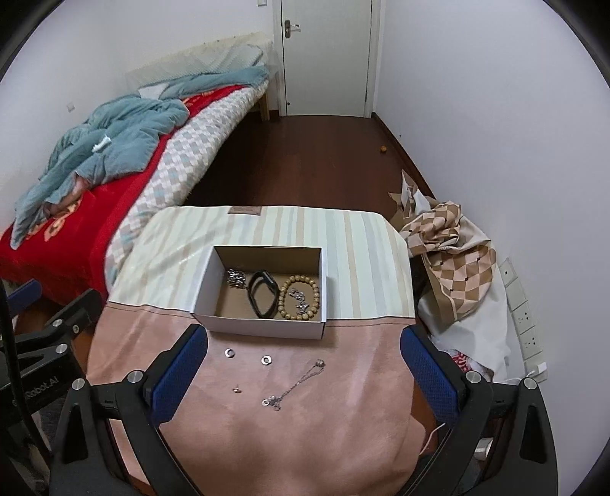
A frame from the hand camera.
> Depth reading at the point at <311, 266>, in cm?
Approx. 38.7 cm
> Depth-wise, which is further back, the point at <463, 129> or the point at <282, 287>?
The point at <463, 129>
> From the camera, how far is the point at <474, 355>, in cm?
Approx. 52.1 cm
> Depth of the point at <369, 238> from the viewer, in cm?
Approx. 44.8 cm
